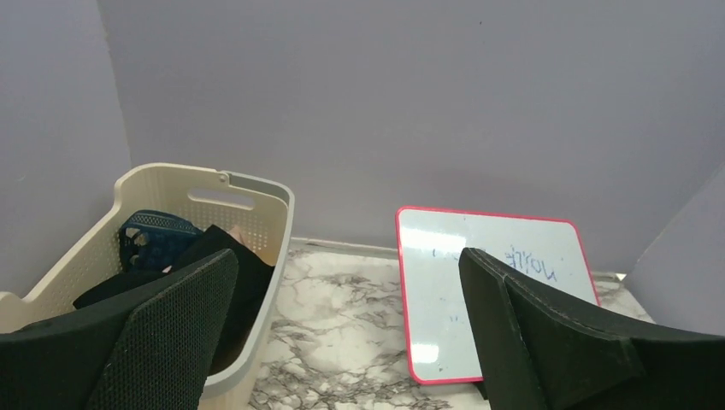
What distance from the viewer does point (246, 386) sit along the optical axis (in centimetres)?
45.6

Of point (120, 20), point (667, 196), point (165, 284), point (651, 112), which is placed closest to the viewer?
point (165, 284)

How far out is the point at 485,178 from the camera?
30.31 inches

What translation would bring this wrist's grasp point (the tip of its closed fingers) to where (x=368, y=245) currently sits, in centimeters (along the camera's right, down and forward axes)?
(1.4, 6.4, 70.0)

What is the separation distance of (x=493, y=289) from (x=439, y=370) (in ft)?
1.71

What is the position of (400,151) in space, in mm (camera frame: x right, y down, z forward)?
(67, -113, 720)

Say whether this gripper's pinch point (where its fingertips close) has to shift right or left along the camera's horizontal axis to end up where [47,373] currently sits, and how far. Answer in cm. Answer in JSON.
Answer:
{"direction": "left", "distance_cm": 4.4}

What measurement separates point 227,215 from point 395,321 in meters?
0.36

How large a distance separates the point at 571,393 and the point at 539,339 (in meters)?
0.01

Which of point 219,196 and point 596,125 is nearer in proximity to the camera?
point 219,196

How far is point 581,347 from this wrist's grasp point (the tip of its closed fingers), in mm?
95

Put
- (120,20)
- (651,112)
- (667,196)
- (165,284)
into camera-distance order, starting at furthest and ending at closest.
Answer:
1. (667,196)
2. (651,112)
3. (120,20)
4. (165,284)

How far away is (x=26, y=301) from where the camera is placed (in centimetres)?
39.4

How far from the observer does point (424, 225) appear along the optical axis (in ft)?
2.21

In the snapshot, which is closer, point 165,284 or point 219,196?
point 165,284

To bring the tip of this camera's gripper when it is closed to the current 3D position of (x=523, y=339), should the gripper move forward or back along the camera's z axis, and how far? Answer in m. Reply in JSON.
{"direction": "back", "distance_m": 0.058}

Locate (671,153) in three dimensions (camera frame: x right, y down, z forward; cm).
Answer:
(63.4, -11.7, 76.0)

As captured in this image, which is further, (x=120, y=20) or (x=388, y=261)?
(x=388, y=261)

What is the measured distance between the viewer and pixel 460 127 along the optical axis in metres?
0.70

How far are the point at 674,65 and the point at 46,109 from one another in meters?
0.96

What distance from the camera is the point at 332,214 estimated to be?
80.1 cm

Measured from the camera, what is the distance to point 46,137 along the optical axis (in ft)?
1.48

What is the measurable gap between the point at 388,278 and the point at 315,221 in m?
0.20

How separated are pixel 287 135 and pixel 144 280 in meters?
0.34

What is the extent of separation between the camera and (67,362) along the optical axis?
0.207 feet

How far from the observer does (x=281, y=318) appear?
2.118 feet

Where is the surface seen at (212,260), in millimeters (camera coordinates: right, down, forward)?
(-52, 17, 126)
